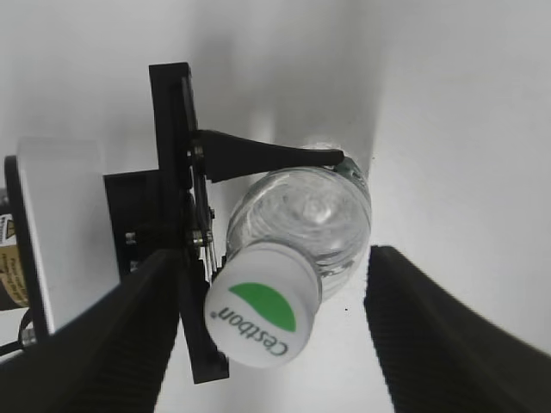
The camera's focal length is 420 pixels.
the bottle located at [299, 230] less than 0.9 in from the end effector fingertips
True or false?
false
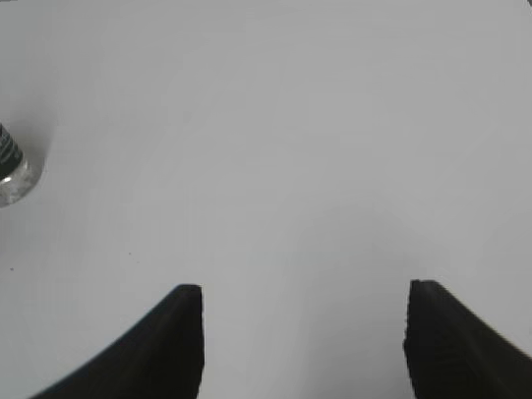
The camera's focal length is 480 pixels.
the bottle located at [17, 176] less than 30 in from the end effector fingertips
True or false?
true
